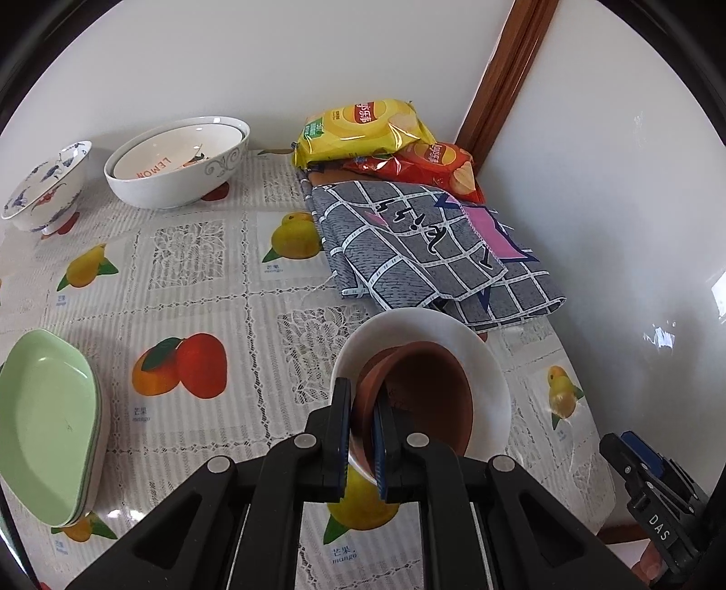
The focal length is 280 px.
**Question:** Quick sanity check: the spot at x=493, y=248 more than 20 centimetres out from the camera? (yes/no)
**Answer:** yes

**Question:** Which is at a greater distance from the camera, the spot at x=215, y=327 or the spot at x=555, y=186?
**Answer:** the spot at x=555, y=186

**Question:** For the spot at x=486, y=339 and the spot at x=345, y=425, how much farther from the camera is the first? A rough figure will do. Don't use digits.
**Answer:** eighteen centimetres

